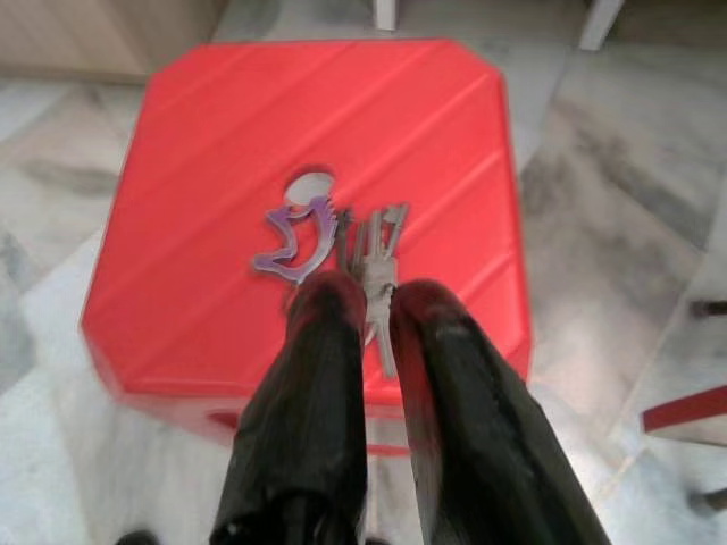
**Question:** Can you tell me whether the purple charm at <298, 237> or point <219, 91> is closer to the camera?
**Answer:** purple charm at <298, 237>

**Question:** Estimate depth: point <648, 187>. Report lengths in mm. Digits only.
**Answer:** 768

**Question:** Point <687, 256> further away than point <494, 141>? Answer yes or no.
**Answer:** yes

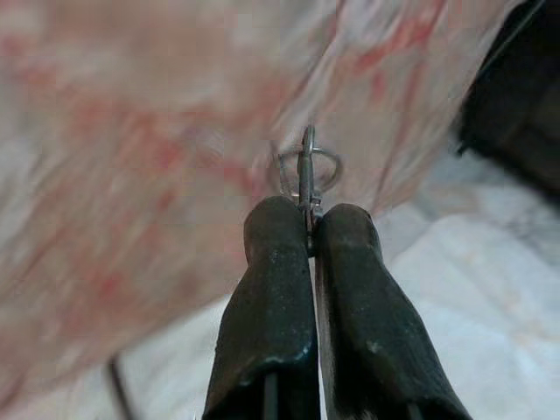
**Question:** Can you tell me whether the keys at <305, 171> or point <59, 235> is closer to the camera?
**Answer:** keys at <305, 171>

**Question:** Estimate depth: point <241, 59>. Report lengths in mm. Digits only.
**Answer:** 285

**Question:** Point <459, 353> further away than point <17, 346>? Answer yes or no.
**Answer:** yes

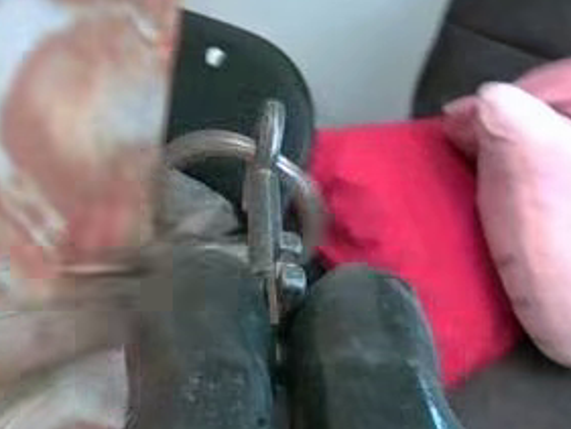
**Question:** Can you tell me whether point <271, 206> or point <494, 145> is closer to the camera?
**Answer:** point <271, 206>

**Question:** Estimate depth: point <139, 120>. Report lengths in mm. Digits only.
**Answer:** 296

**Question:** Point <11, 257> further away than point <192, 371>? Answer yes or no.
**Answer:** yes

